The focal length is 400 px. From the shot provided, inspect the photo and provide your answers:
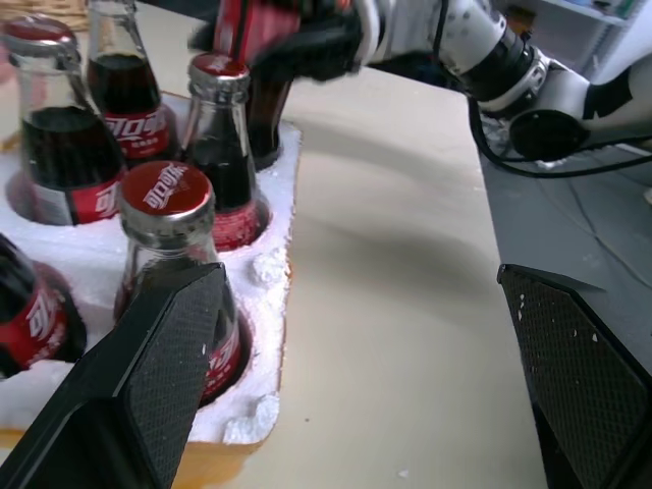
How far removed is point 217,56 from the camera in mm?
191

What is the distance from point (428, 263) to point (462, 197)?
0.14m

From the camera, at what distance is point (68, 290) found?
17.9 cm

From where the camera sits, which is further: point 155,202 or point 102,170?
point 102,170

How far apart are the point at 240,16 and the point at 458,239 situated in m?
0.30

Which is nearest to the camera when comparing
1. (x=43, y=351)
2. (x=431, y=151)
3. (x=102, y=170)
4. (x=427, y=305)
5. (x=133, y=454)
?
(x=133, y=454)

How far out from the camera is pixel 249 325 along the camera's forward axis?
195 mm

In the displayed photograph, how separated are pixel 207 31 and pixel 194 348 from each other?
24.4cm

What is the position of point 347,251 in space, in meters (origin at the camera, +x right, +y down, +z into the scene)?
(0.020, 0.004, 0.373)

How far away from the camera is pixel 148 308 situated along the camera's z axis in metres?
0.07

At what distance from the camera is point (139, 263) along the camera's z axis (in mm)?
133

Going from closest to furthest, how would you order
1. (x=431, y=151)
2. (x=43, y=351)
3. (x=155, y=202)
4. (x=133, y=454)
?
(x=133, y=454)
(x=155, y=202)
(x=43, y=351)
(x=431, y=151)

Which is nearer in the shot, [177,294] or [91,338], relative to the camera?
[177,294]

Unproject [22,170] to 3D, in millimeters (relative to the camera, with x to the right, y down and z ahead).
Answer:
(-155, -39, 202)

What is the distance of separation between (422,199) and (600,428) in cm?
40.5

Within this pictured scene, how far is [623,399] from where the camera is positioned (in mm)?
62

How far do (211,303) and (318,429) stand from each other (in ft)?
0.64

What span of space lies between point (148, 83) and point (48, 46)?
9.5cm

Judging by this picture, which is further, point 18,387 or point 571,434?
point 18,387

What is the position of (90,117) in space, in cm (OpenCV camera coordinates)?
(-12.0, -6.6, 20.1)

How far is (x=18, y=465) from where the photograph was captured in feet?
0.17

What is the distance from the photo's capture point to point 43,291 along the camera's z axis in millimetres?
160

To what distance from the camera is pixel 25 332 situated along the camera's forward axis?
15.1cm
